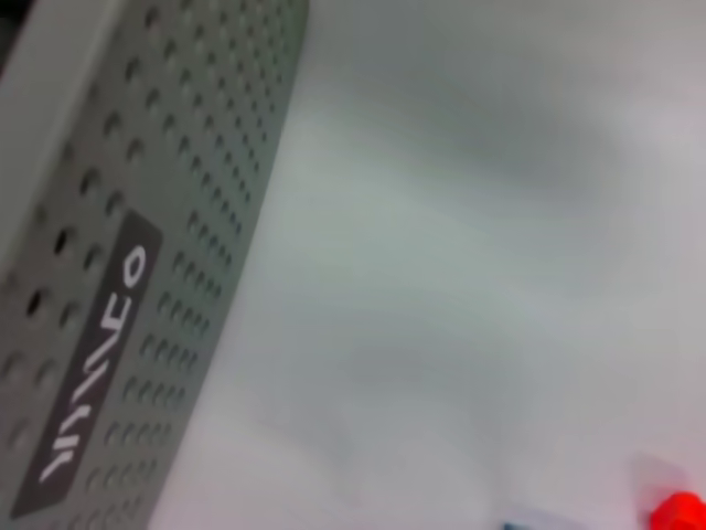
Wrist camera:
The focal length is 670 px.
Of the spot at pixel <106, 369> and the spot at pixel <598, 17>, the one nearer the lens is the spot at pixel <106, 369>.
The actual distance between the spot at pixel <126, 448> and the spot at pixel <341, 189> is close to 12.0 cm.
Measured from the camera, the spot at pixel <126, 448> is 15.9 cm away.
